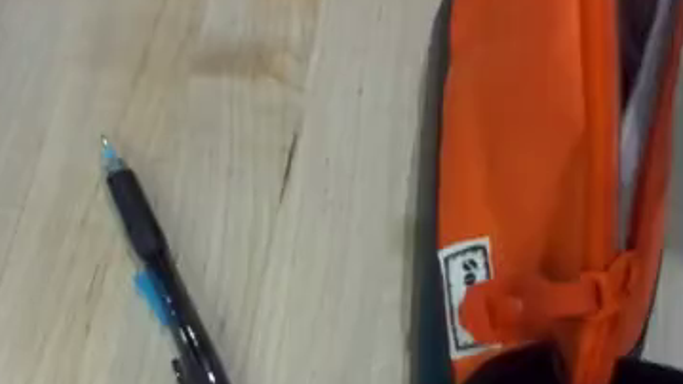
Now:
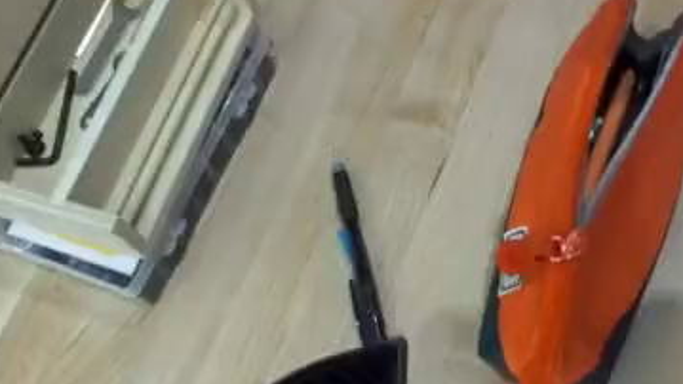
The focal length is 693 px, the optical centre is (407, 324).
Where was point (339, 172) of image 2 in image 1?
[118, 172]
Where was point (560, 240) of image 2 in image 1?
[600, 281]
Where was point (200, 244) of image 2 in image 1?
out of view
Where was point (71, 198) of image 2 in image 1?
out of view
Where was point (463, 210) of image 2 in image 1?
[341, 214]
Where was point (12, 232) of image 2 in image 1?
out of view
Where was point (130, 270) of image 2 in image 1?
out of view
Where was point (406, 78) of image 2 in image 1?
[205, 4]
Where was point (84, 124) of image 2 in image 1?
out of view
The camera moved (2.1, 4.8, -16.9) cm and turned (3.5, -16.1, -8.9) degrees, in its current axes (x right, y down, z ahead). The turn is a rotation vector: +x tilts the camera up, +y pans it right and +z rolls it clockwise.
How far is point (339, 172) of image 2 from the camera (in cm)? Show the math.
In image 1: (118, 172)
Lens distortion: small
Corrected for the turn = (118, 172) rotated by (-3.5, 16.1, 8.9) degrees = (350, 200)
Shift in y = 200 - 172 = 28 px
Pixels from centre = 200 - 324 = -124 px
Depth = (focal length * move down - pixels from centre * move ahead) / shift = (693 * 4.8 - (-124) * (-16.9)) / 28 = (3326.4 - 2095.6) / 28 = 1230.8 / 28 = 44.0 cm
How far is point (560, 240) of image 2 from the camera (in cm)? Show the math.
In image 1: (600, 281)
Lens distortion: small
Corrected for the turn = (600, 281) rotated by (-3.5, 16.1, 8.9) degrees = (835, 372)
Shift in x = 835 - 560 = 275 px
Pixels from centre = 835 - 407 = 428 px
Depth = (focal length * move right - pixels from centre * move ahead) / shift = (693 * 2.1 - 428 * (-16.9)) / 275 = (1455.3 - (-7233.2)) / 275 = 8688.5 / 275 = 31.6 cm
